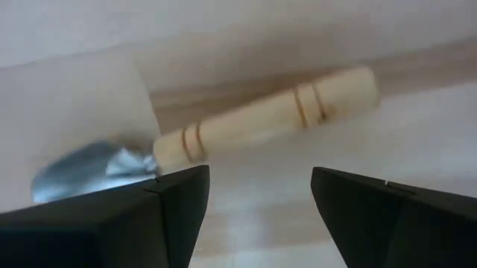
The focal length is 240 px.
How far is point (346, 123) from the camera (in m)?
0.12
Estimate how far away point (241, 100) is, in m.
0.12
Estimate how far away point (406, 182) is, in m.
0.14
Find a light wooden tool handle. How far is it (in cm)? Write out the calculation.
Pixel: (325, 100)
Opposite edges: (153, 154), (374, 84)
Size in the image = sqrt((374 - 153)^2 + (154 - 84)^2) = 232 px
Actual size ≈ 9.9 cm
Distance from the camera = focal length * actual size / size in the image = 240 * 9.9 / 232 = 10.2 cm
